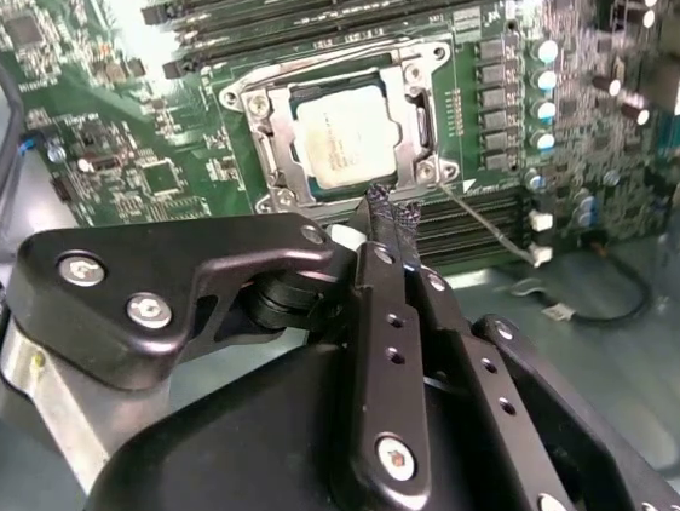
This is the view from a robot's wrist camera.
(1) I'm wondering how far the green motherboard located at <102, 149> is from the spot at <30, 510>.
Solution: 159mm
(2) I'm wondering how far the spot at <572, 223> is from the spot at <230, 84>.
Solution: 188mm
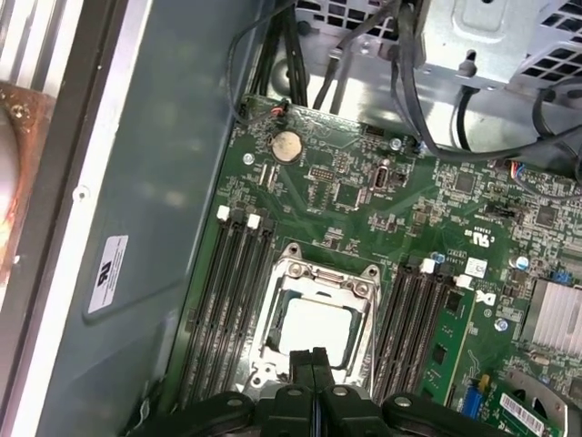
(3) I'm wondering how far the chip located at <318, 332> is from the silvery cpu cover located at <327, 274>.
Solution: 39mm
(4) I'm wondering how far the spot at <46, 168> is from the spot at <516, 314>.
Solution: 273mm
